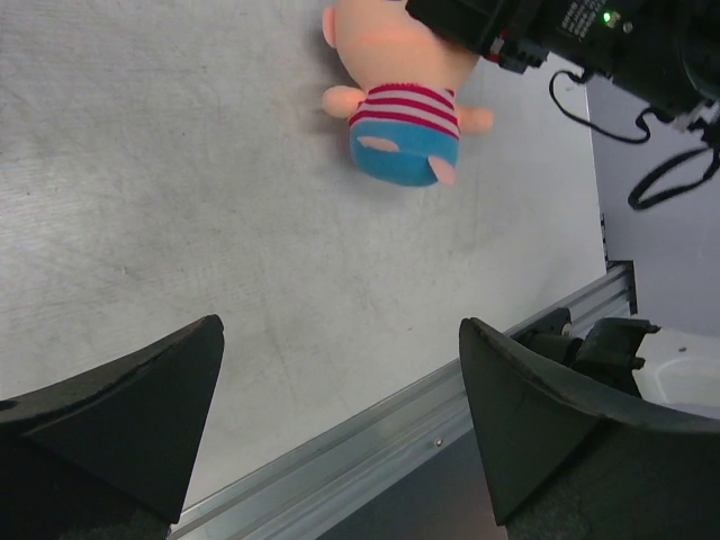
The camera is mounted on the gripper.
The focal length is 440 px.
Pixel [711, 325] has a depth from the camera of 673 mm.
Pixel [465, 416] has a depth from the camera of 507 mm.
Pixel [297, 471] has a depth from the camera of 381 mm.
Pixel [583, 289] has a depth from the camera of 657 mm.
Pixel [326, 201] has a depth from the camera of 393 mm.
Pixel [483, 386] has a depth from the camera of 122 mm.
